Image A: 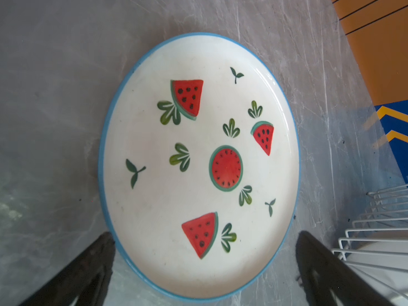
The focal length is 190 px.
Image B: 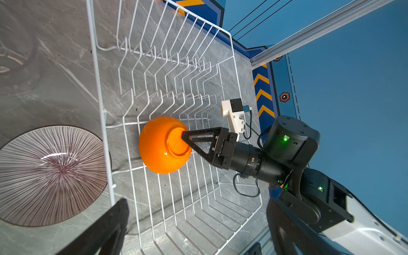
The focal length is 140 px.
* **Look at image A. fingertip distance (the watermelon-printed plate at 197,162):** 7cm
